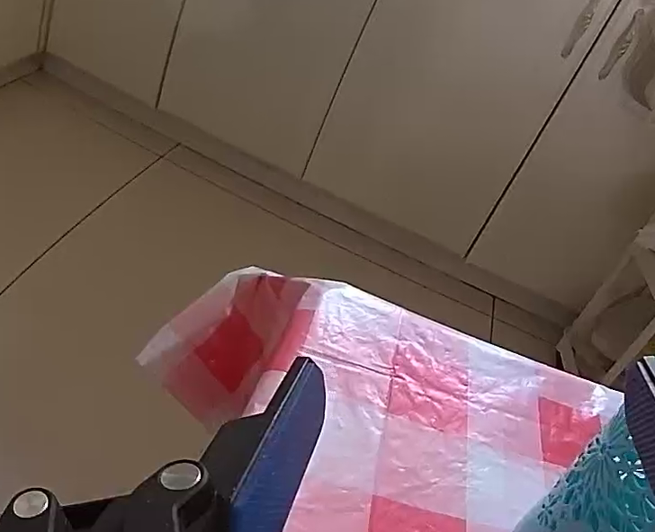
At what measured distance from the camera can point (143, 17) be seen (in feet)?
3.47

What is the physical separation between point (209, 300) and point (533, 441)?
264 millimetres

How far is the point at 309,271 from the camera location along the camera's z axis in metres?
1.07

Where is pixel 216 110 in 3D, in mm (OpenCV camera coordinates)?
(-244, -318, 1124)

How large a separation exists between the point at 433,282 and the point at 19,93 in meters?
1.07

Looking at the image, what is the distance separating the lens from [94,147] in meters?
1.11

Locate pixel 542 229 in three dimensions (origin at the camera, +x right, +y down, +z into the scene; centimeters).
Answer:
(42.0, -7.0, 103.0)

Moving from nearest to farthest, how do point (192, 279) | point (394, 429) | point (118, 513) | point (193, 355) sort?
1. point (118, 513)
2. point (394, 429)
3. point (193, 355)
4. point (192, 279)

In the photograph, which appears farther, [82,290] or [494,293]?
[494,293]

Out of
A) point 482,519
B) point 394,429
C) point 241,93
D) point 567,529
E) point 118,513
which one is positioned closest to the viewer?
point 118,513

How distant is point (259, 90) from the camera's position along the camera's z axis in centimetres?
106.6

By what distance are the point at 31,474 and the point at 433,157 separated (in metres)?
0.87

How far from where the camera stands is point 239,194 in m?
1.17

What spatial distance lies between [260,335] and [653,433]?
37.7cm

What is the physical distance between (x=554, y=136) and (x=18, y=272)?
0.97 metres

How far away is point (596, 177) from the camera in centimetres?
93.0

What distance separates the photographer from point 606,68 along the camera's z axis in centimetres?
81.8

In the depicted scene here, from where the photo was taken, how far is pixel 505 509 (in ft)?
0.95

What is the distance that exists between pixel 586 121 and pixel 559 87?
8.1cm

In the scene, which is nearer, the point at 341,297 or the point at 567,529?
the point at 567,529

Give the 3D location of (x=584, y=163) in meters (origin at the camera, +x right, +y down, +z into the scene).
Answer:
(0.466, -0.189, 0.924)

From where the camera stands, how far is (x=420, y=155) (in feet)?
3.38
